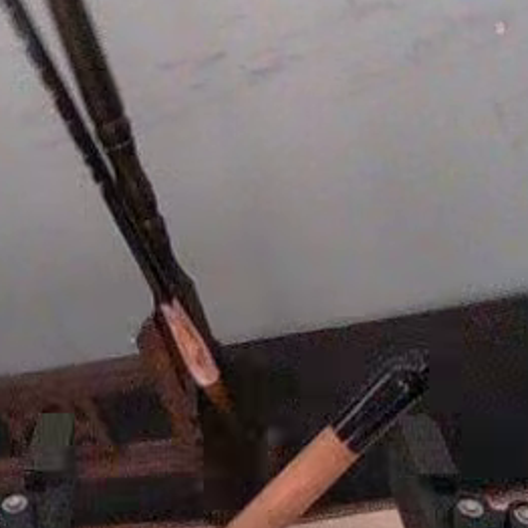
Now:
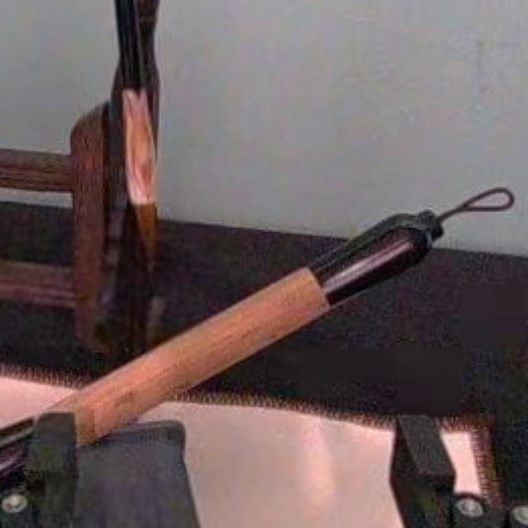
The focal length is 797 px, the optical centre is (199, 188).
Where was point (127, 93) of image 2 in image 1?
[163, 307]
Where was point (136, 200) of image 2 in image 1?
[201, 382]
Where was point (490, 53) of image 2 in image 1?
[510, 108]
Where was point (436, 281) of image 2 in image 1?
out of view
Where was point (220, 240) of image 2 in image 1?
[327, 345]
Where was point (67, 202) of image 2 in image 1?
hidden
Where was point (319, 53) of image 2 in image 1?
[355, 158]
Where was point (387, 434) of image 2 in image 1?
hidden
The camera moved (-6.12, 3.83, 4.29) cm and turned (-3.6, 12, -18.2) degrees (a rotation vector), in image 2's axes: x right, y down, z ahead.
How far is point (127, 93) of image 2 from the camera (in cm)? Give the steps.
Same point in image 1: (163, 307)
Lens distortion: small
Without the rotation = (163, 307) rotated by (3.6, -12, 18.2) degrees = (-34, 216)
Parallax in x = -34 - 127 = -161 px
Pixels from centre = -34 - 199 = -233 px
Depth = (focal length * move right - pixels from centre * move ahead) / parallax = (797 * (-6.12) - (-233) * 4.29) / (-161) = (-4877.64 - (-999.57)) / (-161) = -3878.07 / (-161) = 24.1 cm
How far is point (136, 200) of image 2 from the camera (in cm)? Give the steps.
Same point in image 1: (201, 382)
Lens distortion: small
Without the rotation = (201, 382) rotated by (3.6, -12, 18.2) degrees = (-19, 299)
Parallax in x = -19 - 136 = -155 px
Pixels from centre = -19 - 199 = -218 px
Depth = (focal length * move right - pixels from centre * move ahead) / parallax = (797 * (-6.12) - (-218) * 4.29) / (-155) = (-4877.64 - (-935.22)) / (-155) = -3942.42 / (-155) = 25.4 cm
